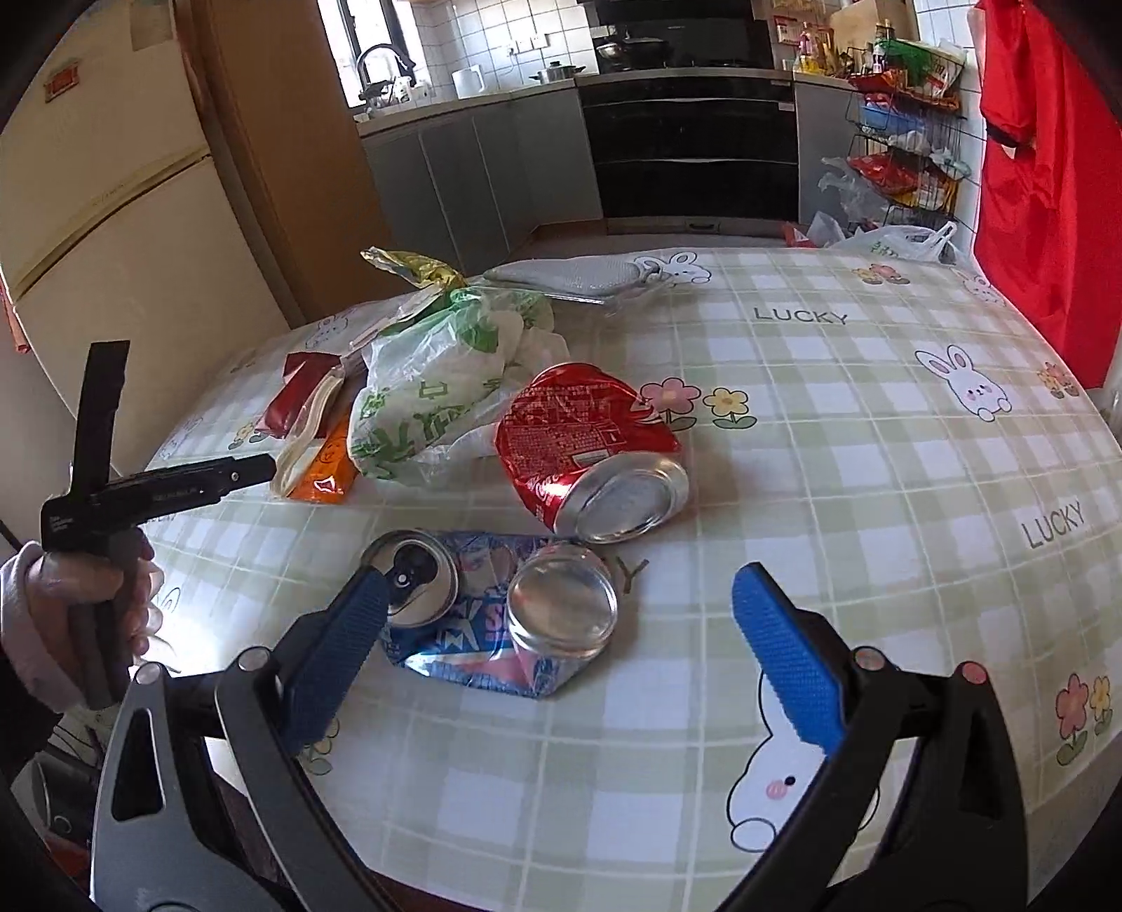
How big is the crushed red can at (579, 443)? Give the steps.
Actual size ≈ 10.0 cm
Edge pixels: (531, 383), (647, 530)
Size in the image = √((647 - 531)² + (530 - 383)²) = 187 px
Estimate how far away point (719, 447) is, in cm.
24.9
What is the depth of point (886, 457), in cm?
21.4
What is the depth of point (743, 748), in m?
0.135
